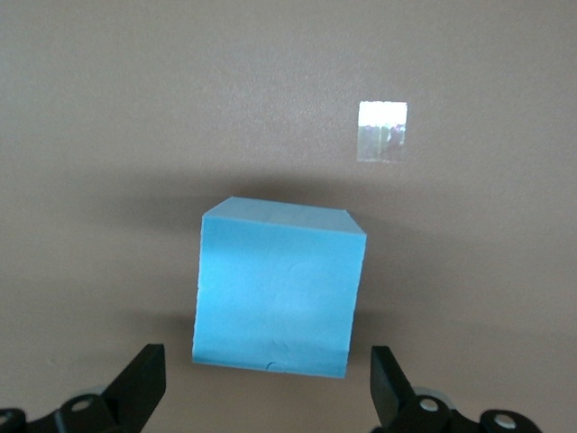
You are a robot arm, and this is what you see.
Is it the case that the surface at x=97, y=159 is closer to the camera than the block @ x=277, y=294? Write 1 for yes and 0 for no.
0
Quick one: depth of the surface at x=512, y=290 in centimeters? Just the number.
18.9
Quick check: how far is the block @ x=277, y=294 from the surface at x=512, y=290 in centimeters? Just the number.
13.9
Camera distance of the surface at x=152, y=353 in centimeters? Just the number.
13.9
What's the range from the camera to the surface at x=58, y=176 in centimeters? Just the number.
17.7
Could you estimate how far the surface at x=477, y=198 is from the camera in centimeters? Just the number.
17.8
